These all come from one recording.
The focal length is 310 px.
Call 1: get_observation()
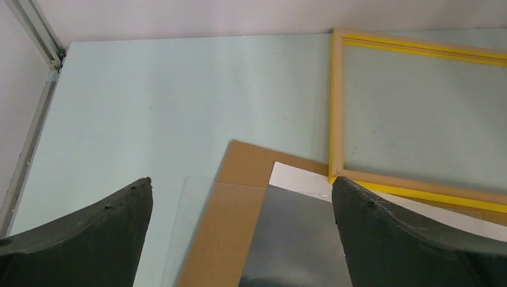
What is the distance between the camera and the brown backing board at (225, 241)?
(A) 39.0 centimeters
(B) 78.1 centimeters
(A)
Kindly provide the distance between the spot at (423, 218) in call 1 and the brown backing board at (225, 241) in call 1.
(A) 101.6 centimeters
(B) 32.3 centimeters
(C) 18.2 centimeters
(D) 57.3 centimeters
(B)
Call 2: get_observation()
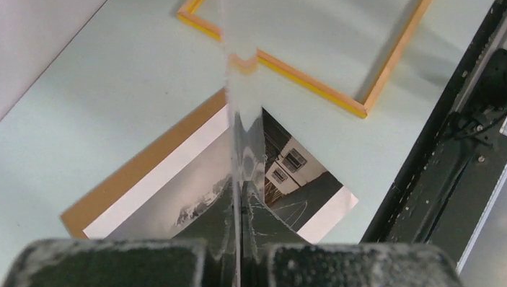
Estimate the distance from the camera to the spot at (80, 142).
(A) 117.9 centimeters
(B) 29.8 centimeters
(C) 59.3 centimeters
(C)
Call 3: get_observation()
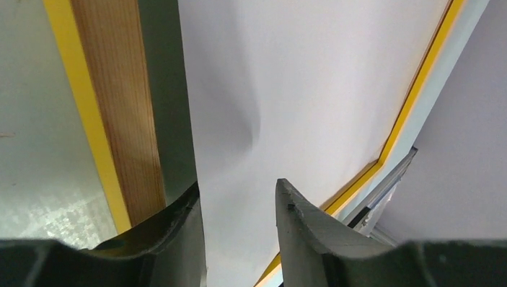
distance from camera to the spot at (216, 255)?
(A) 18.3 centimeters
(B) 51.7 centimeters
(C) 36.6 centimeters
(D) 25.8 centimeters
(A)
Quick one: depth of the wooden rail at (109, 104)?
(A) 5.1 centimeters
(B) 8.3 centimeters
(B)
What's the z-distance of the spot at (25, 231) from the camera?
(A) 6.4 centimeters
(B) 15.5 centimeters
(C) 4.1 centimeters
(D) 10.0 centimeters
(D)
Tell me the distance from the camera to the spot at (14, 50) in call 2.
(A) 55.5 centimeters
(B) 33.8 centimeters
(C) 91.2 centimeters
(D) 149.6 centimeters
(A)
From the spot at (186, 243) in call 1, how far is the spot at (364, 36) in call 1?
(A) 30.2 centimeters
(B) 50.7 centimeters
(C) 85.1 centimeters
(B)
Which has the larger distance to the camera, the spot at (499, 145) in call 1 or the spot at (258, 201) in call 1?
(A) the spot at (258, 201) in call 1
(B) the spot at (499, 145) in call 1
(B)
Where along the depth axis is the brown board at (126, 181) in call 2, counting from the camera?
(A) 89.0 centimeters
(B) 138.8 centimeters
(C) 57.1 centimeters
(C)
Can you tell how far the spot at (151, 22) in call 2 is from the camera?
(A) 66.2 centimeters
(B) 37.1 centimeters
(A)
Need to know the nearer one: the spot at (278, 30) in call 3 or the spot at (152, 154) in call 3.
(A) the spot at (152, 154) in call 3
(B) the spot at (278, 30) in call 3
(A)
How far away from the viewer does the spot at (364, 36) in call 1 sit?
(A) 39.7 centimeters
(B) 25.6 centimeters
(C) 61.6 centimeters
(C)
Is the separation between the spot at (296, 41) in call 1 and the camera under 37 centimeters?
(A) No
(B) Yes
(A)
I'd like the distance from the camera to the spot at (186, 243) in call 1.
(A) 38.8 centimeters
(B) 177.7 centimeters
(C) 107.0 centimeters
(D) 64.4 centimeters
(A)
